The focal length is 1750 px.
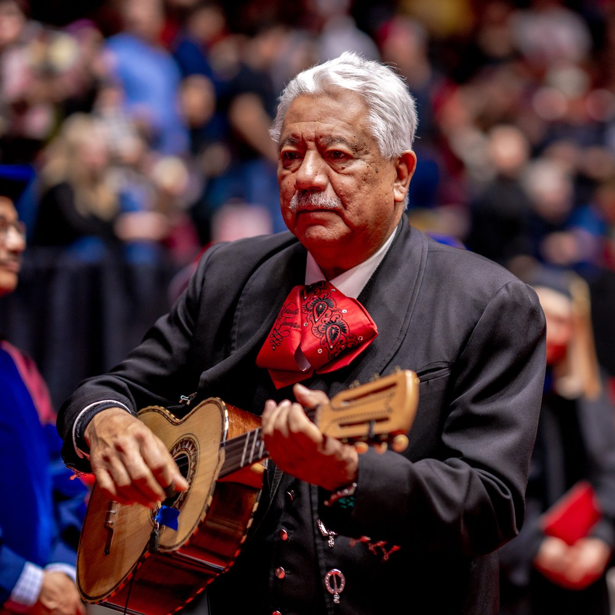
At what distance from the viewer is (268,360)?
4.88 metres

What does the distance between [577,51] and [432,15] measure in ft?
6.74

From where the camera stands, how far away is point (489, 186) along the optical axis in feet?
55.3

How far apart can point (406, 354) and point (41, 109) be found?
8715 millimetres

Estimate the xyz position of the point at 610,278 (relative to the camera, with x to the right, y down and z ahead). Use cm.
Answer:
(251, -24, 1450)

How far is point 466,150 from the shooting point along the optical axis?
19.3 meters

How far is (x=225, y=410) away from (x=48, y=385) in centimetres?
629

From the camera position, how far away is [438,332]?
4613mm

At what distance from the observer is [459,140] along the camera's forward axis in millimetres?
19531

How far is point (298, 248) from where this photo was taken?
17.8 feet

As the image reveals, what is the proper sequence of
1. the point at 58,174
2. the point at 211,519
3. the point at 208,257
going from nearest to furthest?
1. the point at 211,519
2. the point at 208,257
3. the point at 58,174

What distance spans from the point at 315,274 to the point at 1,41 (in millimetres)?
8510

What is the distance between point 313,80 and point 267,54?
1319 cm

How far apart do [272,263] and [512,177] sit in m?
11.7

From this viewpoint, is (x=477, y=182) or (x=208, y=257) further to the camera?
(x=477, y=182)

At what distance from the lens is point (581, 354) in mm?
9078

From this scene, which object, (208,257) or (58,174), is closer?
(208,257)

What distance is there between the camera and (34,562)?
20.4 ft

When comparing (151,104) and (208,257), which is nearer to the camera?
(208,257)

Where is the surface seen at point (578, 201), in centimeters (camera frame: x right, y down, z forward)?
(297, -116, 1916)

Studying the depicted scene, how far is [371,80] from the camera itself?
15.6 feet

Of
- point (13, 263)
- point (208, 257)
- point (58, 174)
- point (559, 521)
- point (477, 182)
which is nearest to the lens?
point (208, 257)

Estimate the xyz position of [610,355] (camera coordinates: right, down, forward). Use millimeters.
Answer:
(2436, 386, 14070)
